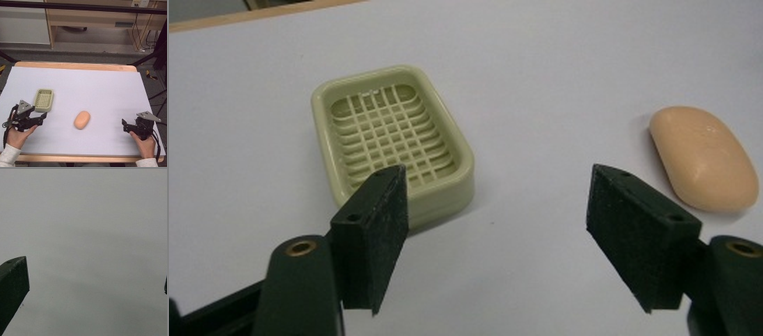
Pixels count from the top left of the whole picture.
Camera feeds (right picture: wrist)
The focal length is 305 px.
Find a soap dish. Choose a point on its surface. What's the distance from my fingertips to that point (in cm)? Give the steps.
Where the fingertips would meet: pixel (491, 188), depth ~ 11.4 cm
Soap dish: pixel (392, 144), depth ~ 20.8 cm
Ahead = object depth - fingertip depth = 20.8 - 11.4 = 9.4 cm
Right of the fingertips ~ -6.0 cm
Down from the fingertips ~ -2.3 cm
Total distance = sqrt(ahead**2 + right**2 + down**2) = sqrt(9.4**2 + (-6.0)**2 + (-2.3)**2) = 11.4 cm
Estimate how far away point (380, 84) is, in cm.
23.5
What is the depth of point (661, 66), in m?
0.305
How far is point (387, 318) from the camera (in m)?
0.159
